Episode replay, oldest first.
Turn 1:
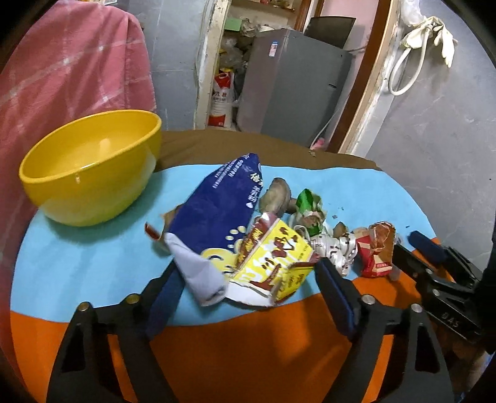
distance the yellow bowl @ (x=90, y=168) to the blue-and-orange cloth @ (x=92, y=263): 70 mm
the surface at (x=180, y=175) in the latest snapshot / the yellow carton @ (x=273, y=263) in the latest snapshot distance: 125 mm
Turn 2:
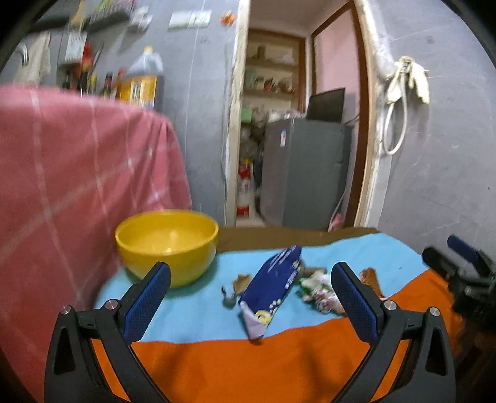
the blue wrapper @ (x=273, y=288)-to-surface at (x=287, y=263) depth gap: 35 mm
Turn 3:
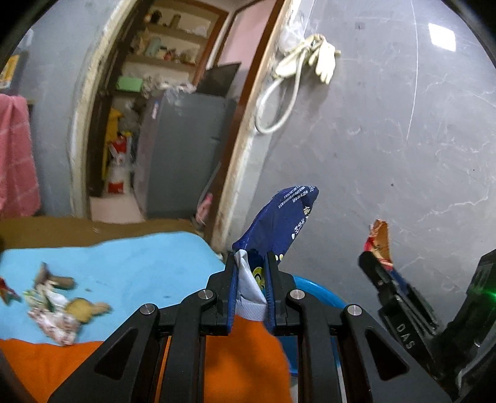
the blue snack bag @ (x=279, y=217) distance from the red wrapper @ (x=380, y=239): 110 mm
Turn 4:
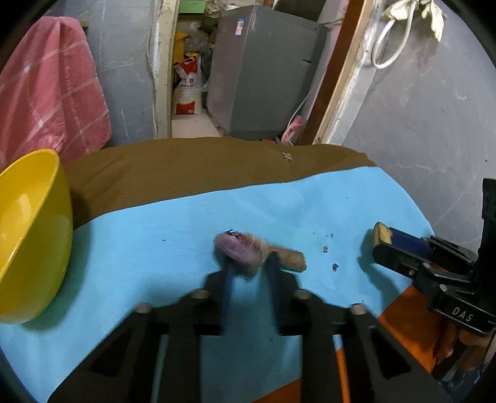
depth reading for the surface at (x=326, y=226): 159 mm
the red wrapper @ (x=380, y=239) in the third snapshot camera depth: 153 mm
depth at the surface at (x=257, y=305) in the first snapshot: 106 mm
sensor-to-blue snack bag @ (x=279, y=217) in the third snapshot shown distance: 139 mm
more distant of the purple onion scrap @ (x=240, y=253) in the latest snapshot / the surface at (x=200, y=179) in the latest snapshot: the surface at (x=200, y=179) in the latest snapshot
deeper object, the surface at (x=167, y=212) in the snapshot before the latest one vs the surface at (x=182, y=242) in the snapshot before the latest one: the surface at (x=167, y=212) in the snapshot before the latest one
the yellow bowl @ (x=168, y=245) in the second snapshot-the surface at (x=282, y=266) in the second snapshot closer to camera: the surface at (x=282, y=266) in the second snapshot
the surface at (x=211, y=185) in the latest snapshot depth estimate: 153 mm
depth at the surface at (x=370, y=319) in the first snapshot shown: 53 mm
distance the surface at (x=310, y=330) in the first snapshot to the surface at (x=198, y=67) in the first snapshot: 661 mm
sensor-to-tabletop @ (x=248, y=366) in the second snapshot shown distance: 116 mm
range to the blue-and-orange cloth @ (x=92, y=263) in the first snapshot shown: 98 mm
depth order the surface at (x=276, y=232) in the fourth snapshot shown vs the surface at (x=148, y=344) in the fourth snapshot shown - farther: the surface at (x=276, y=232) in the fourth snapshot shown
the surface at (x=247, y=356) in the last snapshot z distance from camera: 86 mm
